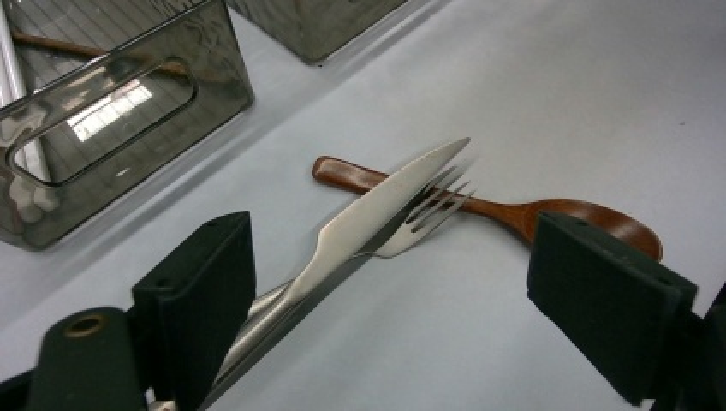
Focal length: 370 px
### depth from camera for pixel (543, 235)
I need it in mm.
Roughly 88 mm.

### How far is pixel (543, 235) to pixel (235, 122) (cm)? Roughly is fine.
It's about 20 cm.

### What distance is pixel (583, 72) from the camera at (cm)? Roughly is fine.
About 26 cm from the camera.

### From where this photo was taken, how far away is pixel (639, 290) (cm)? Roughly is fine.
The depth is 6 cm.

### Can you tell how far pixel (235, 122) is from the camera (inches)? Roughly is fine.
I'd say 9 in.

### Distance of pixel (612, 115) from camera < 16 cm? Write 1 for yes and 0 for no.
0

